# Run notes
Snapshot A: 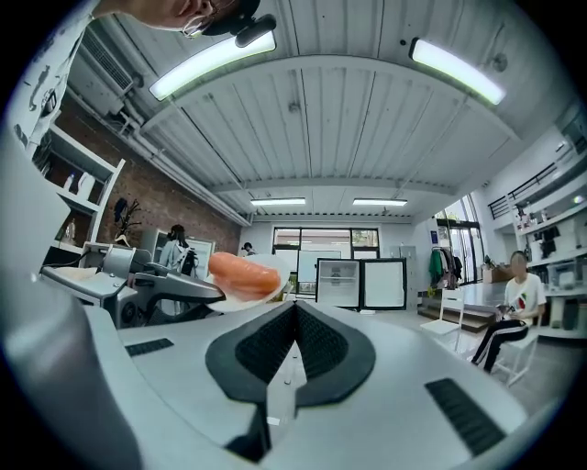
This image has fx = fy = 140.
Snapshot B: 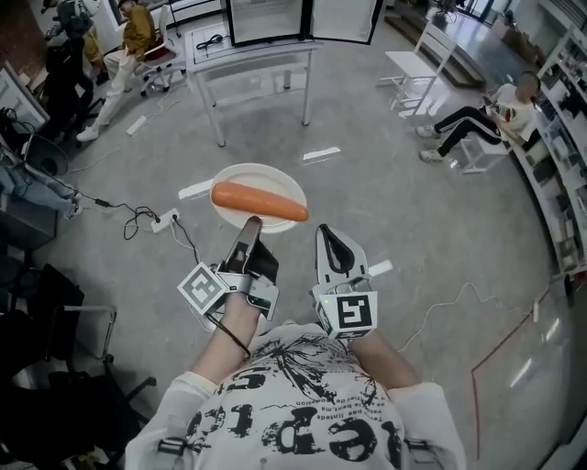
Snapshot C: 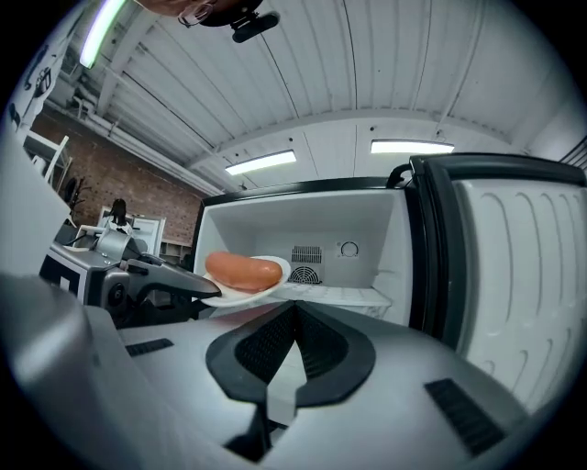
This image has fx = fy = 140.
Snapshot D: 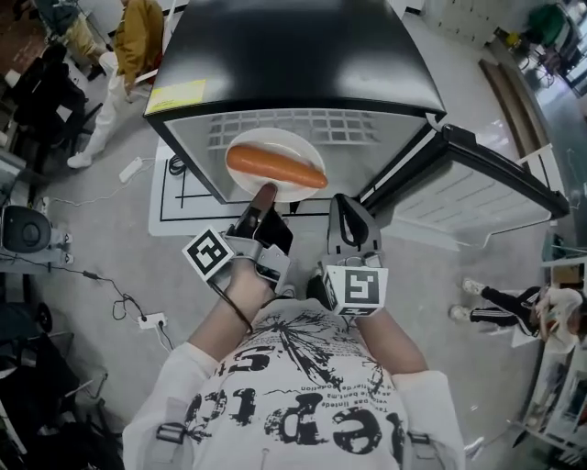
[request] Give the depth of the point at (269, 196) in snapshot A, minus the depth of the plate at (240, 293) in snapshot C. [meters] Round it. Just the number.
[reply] 3.2
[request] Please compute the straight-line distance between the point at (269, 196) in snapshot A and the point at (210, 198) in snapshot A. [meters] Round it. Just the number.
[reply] 1.4
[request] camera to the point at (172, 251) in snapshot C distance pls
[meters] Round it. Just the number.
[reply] 2.1
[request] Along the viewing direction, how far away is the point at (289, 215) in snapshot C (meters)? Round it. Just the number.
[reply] 0.3
